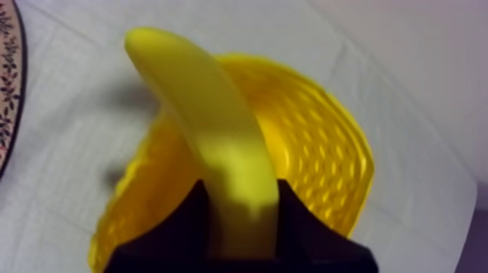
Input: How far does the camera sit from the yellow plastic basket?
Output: 28.1cm.
